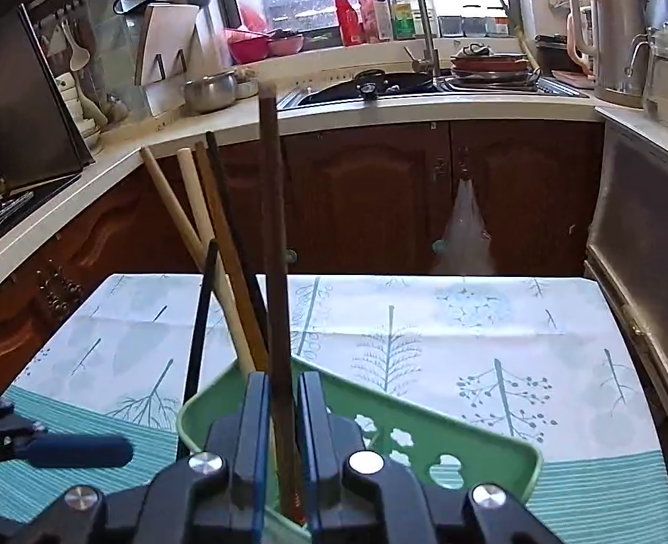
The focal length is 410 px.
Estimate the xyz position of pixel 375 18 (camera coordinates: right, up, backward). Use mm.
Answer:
(161, 822, -1131)

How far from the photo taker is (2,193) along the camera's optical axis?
0.68m

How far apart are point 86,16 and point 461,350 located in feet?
3.87

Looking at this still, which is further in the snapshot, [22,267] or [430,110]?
[430,110]

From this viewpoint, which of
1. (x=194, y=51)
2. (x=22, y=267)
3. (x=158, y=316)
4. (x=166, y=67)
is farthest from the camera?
(x=194, y=51)

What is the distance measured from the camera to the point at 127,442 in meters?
0.14

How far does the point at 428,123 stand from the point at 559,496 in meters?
0.72

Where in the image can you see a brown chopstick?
[273,233]

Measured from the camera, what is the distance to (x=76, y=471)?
0.860ft

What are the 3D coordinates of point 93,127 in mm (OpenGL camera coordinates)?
(-636, 397, -901)

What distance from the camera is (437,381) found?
1.048ft

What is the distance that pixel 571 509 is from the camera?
0.20 meters

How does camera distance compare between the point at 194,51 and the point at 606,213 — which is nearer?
the point at 606,213

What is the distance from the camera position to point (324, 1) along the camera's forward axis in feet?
3.95

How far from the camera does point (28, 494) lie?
0.23 m

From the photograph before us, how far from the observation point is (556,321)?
35.5 centimetres

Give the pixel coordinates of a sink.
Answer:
[366,87]

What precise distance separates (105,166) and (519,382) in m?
0.85

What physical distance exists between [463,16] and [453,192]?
758 millimetres
